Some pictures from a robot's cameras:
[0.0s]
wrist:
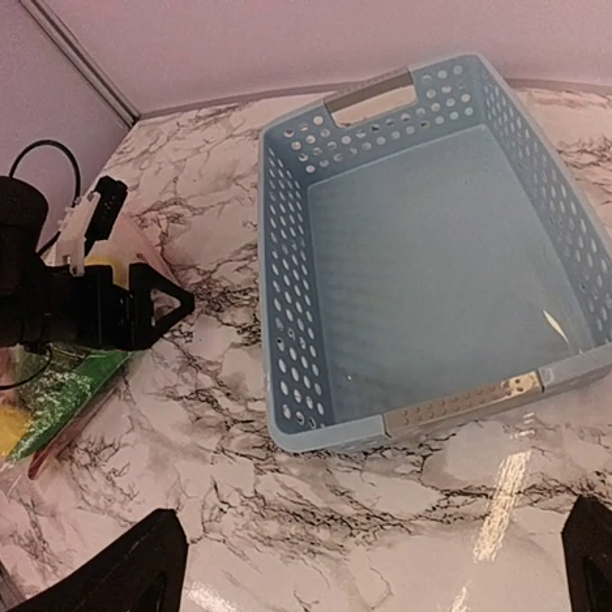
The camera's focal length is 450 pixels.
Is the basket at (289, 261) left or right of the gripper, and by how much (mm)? left by 61
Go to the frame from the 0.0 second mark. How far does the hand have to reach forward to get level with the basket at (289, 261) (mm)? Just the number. 255
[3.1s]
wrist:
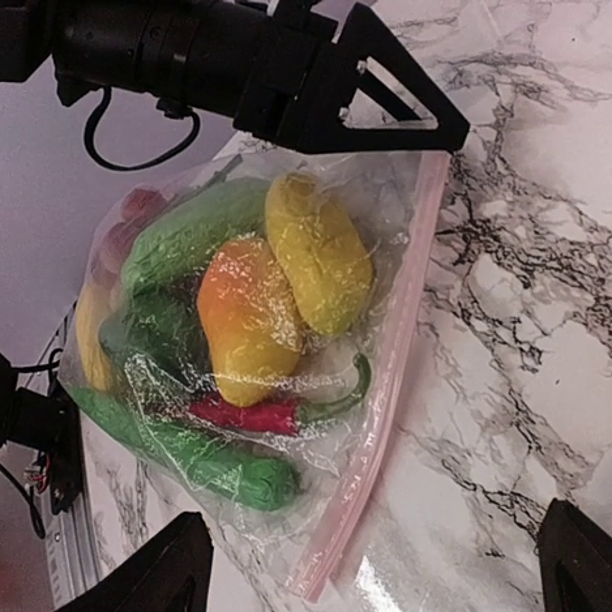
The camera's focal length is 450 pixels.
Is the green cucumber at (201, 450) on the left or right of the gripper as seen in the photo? left
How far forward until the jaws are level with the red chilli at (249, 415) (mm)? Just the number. 124
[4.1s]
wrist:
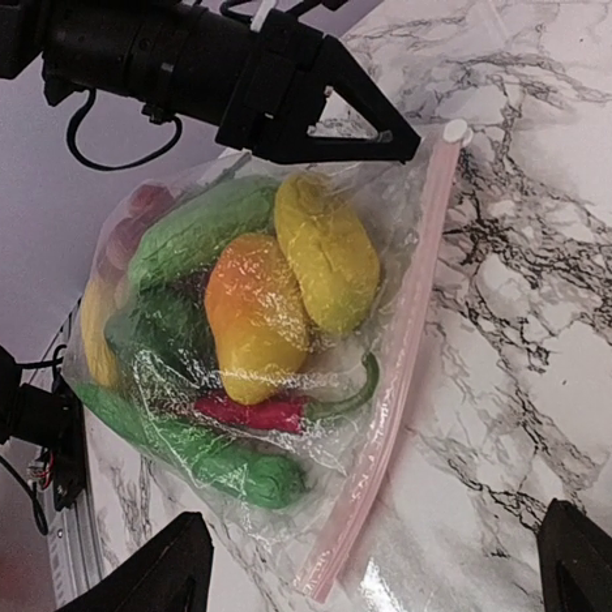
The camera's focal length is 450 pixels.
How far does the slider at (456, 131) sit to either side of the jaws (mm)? right by 50
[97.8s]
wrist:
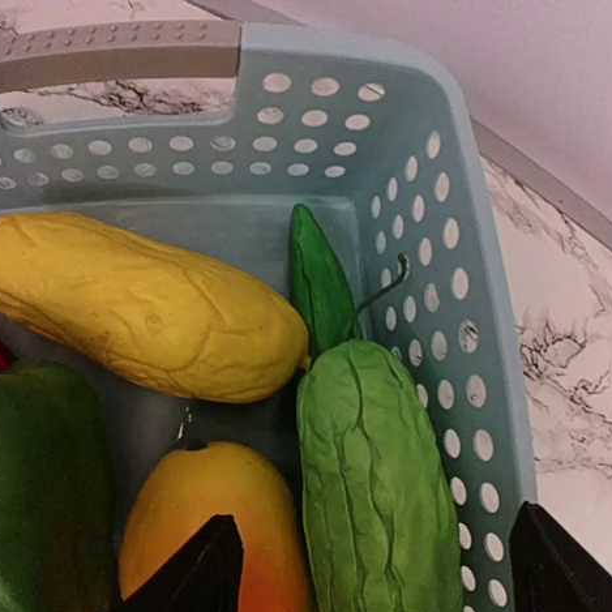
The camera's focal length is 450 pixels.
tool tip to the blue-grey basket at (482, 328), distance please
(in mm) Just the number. 58
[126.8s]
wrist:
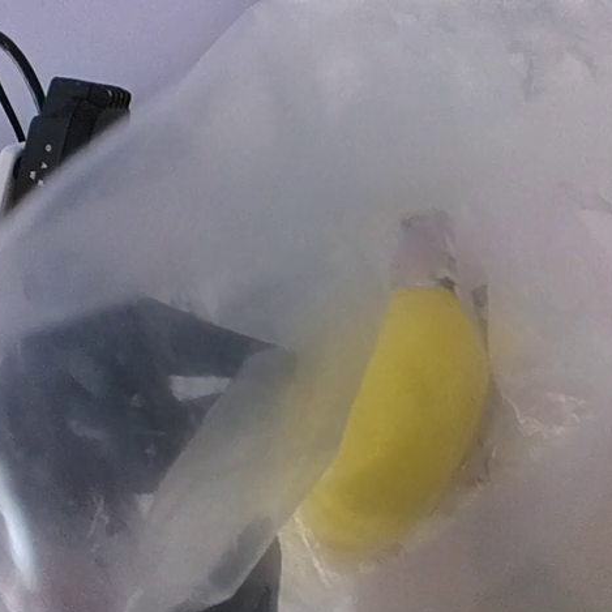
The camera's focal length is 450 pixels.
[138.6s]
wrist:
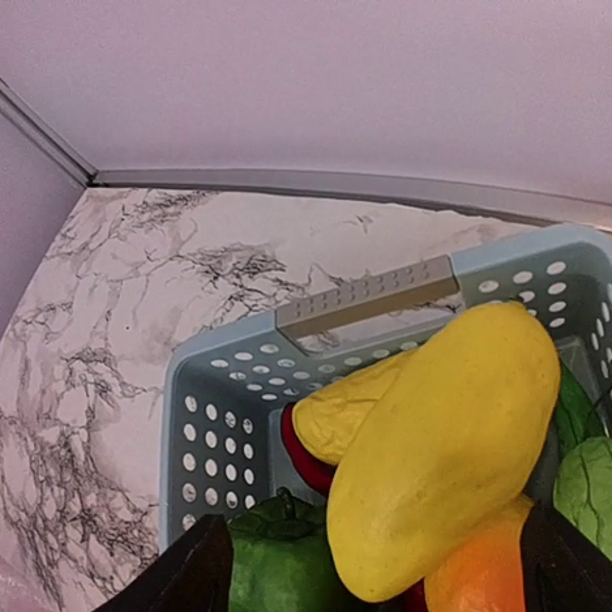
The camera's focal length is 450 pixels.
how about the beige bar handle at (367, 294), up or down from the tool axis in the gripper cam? up
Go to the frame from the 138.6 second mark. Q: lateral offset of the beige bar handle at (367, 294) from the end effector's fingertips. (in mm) left by 2
